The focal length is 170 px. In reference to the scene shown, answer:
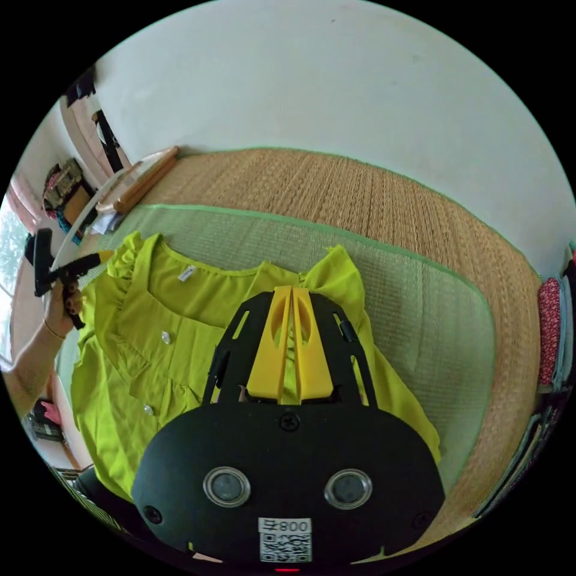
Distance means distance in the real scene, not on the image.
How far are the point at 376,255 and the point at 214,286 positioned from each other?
9.40 inches

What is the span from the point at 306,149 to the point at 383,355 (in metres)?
0.495

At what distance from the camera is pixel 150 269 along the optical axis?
0.245m

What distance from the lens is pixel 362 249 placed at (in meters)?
0.233

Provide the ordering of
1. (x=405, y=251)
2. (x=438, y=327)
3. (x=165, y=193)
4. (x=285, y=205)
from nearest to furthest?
(x=438, y=327) → (x=405, y=251) → (x=285, y=205) → (x=165, y=193)

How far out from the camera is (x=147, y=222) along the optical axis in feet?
1.022

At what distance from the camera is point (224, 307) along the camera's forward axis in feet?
0.688

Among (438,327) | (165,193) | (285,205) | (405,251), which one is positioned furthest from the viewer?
(165,193)

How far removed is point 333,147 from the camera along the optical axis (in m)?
0.324

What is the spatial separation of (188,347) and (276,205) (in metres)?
0.267

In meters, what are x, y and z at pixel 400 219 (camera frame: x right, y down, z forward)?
(0.200, -0.133, 0.252)

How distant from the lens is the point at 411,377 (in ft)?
0.528

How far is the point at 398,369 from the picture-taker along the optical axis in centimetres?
16.7

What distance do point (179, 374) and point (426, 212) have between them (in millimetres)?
524

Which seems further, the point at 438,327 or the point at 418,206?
the point at 418,206

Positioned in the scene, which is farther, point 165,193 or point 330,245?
point 165,193

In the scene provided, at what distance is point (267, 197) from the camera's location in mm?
289

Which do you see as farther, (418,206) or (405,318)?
(418,206)

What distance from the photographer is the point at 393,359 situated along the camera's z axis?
0.173m

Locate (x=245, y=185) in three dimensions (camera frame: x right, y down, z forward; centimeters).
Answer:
(-9.9, -22.9, 31.1)

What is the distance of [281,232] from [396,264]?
7.20 inches

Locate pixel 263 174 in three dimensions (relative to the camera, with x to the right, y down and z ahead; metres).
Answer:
(-0.063, -0.263, 0.320)

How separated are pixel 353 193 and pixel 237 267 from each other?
10.07 inches
